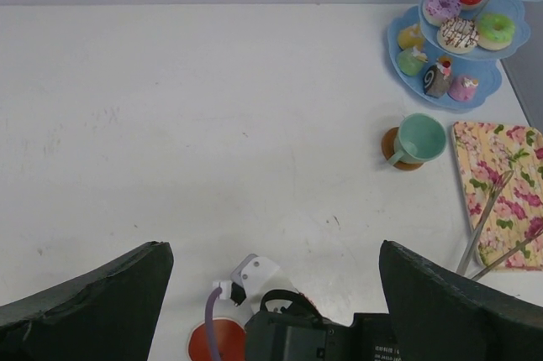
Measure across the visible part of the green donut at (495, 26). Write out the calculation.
Real size ~ 6.4 cm
Opposite edges: (478, 24), (515, 31)
Size in the image = sqrt((515 - 478)**2 + (31 - 24)**2) = 38 px
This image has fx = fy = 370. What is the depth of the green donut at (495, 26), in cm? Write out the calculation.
Depth = focal length * real size / size in the image = 370 * 6.4 / 38 = 62.3 cm
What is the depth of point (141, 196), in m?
0.570
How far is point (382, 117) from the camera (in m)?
0.703
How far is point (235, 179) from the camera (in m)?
0.608
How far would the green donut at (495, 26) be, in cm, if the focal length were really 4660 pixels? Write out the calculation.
Depth = focal length * real size / size in the image = 4660 * 6.4 / 38 = 784.8 cm
